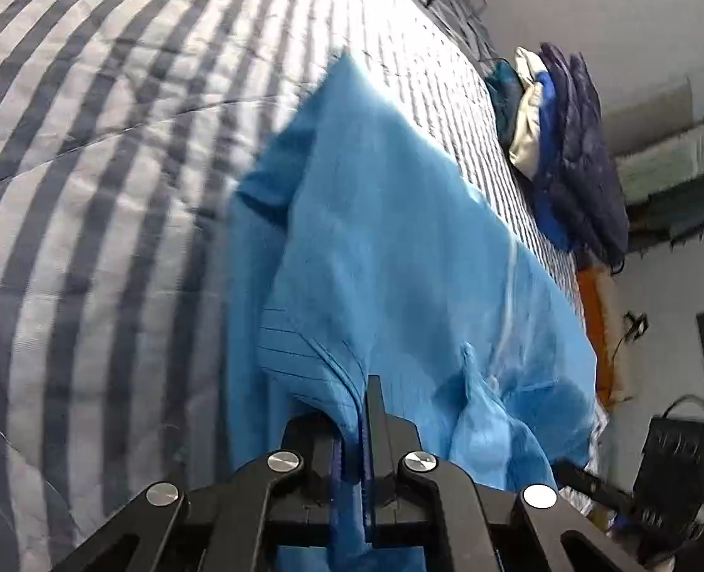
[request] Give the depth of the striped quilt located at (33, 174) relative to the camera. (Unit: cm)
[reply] 11.5 cm
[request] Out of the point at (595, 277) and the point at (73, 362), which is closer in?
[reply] the point at (73, 362)
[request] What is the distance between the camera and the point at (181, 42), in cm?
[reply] 18.1 cm
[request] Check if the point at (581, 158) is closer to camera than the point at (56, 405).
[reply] nope
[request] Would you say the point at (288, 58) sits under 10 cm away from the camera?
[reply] nope
